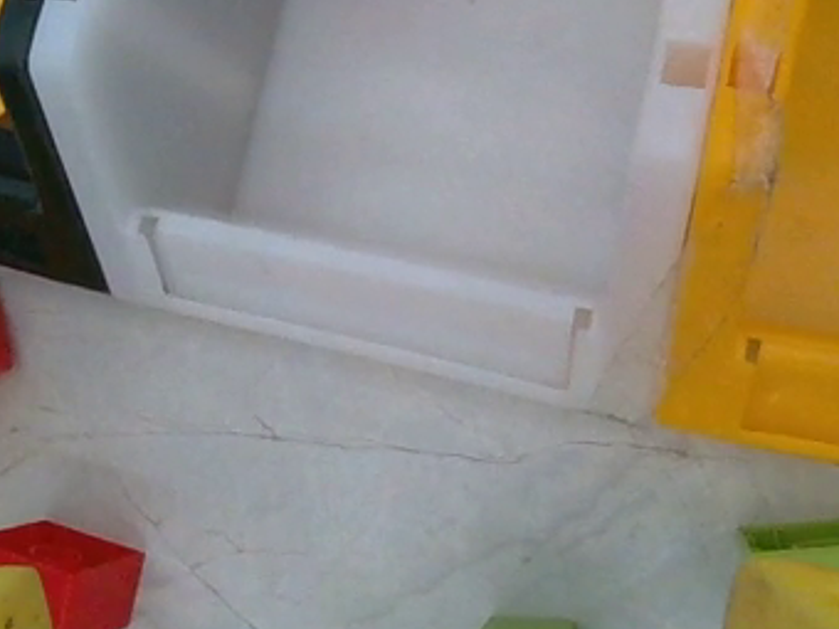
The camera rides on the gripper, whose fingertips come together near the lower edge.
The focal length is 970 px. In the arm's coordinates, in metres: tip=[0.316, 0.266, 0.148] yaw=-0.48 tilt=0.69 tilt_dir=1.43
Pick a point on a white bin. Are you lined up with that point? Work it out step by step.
White bin: pixel (430, 124)
Spot straight below the gripper: (540, 508)
Error right in the picture ≈ -0.023 m
Error up in the picture ≈ 0.091 m
Picture right, in the arm's axes = (cos(yaw), sin(yaw)) = (cos(-0.48), sin(-0.48)) = (0.887, -0.462)
Picture up, in the arm's axes = (-sin(yaw), cos(yaw)) = (0.462, 0.887)
Move = error right × picture right + error up × picture up = -0.023 × (0.887, -0.462) + 0.091 × (0.462, 0.887) = (0.022, 0.091) m
New position = tip + move = (0.316, 0.266) + (0.022, 0.091) = (0.338, 0.357) m
Length of the move = √(0.022² + 0.091²) = 0.094 m
Lined up (within 0.02 m)? 0.094 ≥ 0.02, so no
